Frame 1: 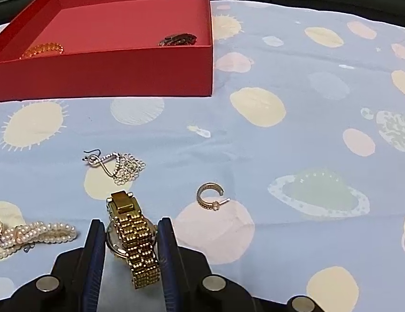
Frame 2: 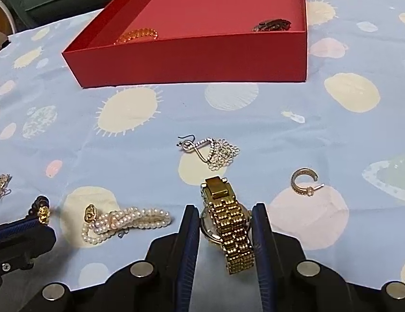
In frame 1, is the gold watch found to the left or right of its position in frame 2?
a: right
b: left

b

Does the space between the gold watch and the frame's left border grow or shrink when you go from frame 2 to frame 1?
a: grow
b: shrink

b

